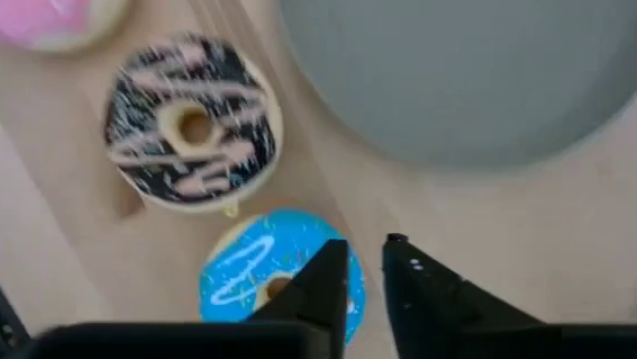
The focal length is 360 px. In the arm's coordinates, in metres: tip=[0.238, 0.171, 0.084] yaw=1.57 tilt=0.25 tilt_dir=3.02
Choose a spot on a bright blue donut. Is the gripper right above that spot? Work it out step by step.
Bright blue donut: pixel (254, 276)
Where the gripper would land: (343, 199)
Gap right in the image: about -0.044 m
Gap up in the image: about -0.033 m
Image right, in the arm's axes = (cos(yaw), sin(yaw)) = (cos(1.57), sin(1.57)) = (0.001, 1.000)
Image up, in the arm's axes = (-sin(yaw), cos(yaw)) = (-1.000, 0.001)
Move = gap right * image right + gap up * image up = -0.044 * (0.001, 1.000) + (-0.033) * (-1.000, 0.001) = (0.033, -0.044) m
Goal = tip + move = (0.238, 0.171) + (0.033, -0.044) = (0.271, 0.127) m
Distance to move = sqrt(0.033^2 + (-0.044)^2) = 0.055 m
Lined up (within 0.02 m)? 0.055 >= 0.02, so no
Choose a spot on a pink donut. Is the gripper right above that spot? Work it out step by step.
Pink donut: pixel (46, 8)
Where the gripper would land: (343, 199)
Gap right in the image: about -0.136 m
Gap up in the image: about 0.090 m
Image right, in the arm's axes = (cos(yaw), sin(yaw)) = (cos(1.57), sin(1.57)) = (0.001, 1.000)
Image up, in the arm's axes = (-sin(yaw), cos(yaw)) = (-1.000, 0.001)
Move = gap right * image right + gap up * image up = -0.136 * (0.001, 1.000) + 0.090 * (-1.000, 0.001) = (-0.090, -0.136) m
Goal = tip + move = (0.238, 0.171) + (-0.090, -0.136) = (0.148, 0.035) m
Distance to move = sqrt((-0.090)^2 + (-0.136)^2) = 0.163 m
Lined up (within 0.02 m)? 0.163 >= 0.02, so no
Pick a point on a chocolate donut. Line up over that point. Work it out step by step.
Chocolate donut: pixel (189, 123)
Where the gripper would land: (343, 199)
Gap right in the image: about -0.080 m
Gap up in the image: about 0.041 m
Image right, in the arm's axes = (cos(yaw), sin(yaw)) = (cos(1.57), sin(1.57)) = (0.001, 1.000)
Image up, in the arm's axes = (-sin(yaw), cos(yaw)) = (-1.000, 0.001)
Move = gap right * image right + gap up * image up = -0.080 * (0.001, 1.000) + 0.041 * (-1.000, 0.001) = (-0.041, -0.080) m
Goal = tip + move = (0.238, 0.171) + (-0.041, -0.080) = (0.197, 0.091) m
Distance to move = sqrt((-0.041)^2 + (-0.080)^2) = 0.090 m
Lined up before moving (within 0.02 m)? 0.090 >= 0.02, so no
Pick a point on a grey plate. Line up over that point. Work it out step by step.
Grey plate: pixel (475, 59)
Where the gripper would land: (343, 199)
Gap right in the image: about 0.071 m
Gap up in the image: about 0.076 m
Image right, in the arm's axes = (cos(yaw), sin(yaw)) = (cos(1.57), sin(1.57)) = (0.001, 1.000)
Image up, in the arm's axes = (-sin(yaw), cos(yaw)) = (-1.000, 0.001)
Move = gap right * image right + gap up * image up = 0.071 * (0.001, 1.000) + 0.076 * (-1.000, 0.001) = (-0.076, 0.071) m
Goal = tip + move = (0.238, 0.171) + (-0.076, 0.071) = (0.162, 0.242) m
Distance to move = sqrt((-0.076)^2 + 0.071^2) = 0.104 m
Lined up before moving (within 0.02 m)? 0.104 >= 0.02, so no
